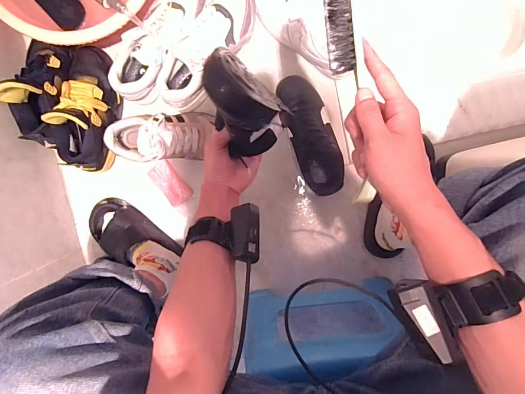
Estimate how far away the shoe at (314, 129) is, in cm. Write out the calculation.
Edge pixels: (293, 75), (331, 195)
True size across the line of sight ~ 26.7 cm
Size in the image = sqrt((331 - 293)**2 + (195 - 75)**2) = 126 px
Focal length ~ 330 px
Depth = focal length * true size / size in the image = 330 * 26.7 / 126 = 69.9 cm
